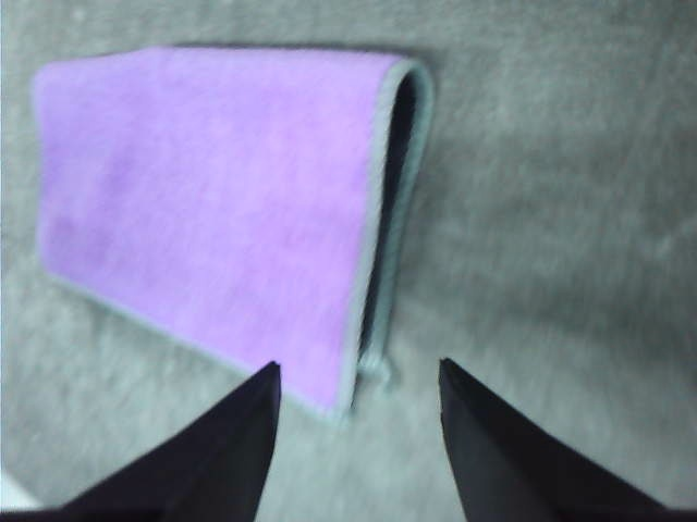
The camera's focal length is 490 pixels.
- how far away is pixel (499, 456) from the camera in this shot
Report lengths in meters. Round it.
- Roughly 0.08m from the viewpoint.
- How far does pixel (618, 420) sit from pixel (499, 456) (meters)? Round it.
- Estimated: 0.07m.
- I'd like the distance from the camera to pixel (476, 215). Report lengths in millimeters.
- 156mm, roughly.
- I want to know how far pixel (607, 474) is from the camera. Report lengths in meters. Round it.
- It's about 0.07m away.
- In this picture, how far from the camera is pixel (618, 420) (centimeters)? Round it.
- 13cm or so.
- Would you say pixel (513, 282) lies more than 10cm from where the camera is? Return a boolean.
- True
